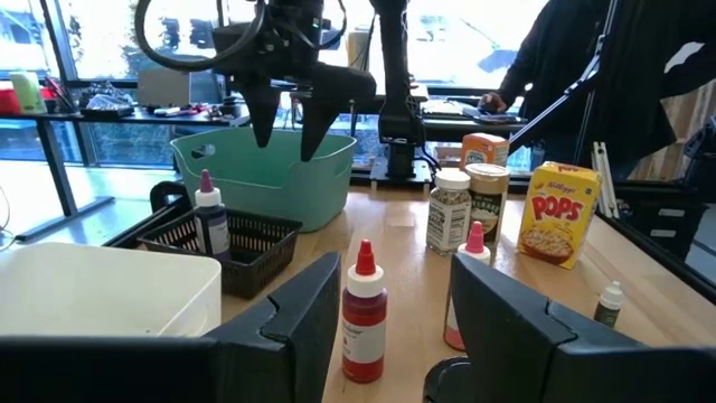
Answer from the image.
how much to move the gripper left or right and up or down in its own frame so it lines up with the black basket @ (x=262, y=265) left 116 millimeters, down 136 millimeters
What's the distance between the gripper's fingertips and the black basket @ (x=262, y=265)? 301 millimeters
